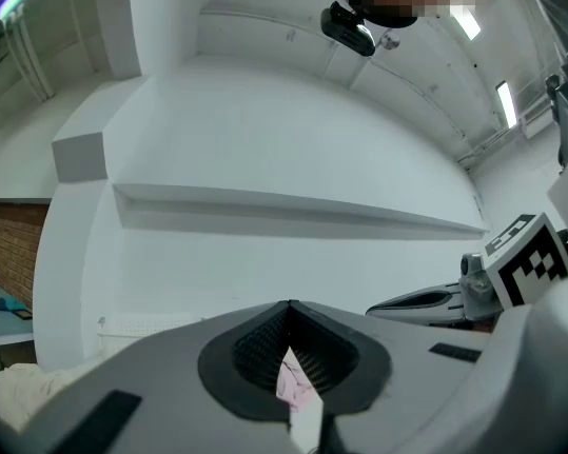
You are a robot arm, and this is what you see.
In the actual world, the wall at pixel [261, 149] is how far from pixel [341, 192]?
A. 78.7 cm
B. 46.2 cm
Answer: B. 46.2 cm
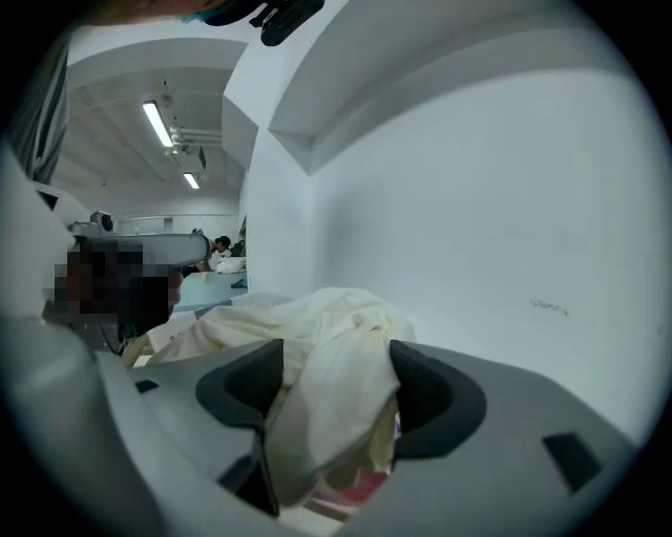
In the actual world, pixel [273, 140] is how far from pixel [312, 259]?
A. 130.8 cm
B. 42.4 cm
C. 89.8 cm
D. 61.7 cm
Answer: B. 42.4 cm
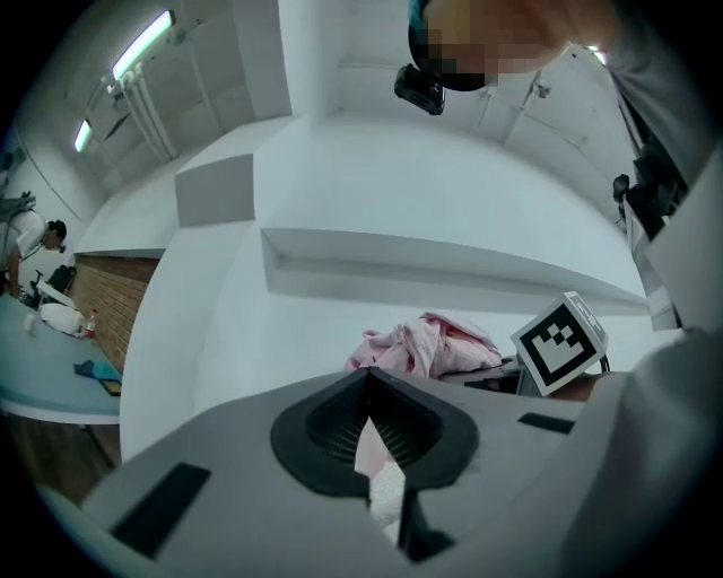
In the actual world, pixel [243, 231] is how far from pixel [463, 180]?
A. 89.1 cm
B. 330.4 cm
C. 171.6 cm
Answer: A. 89.1 cm
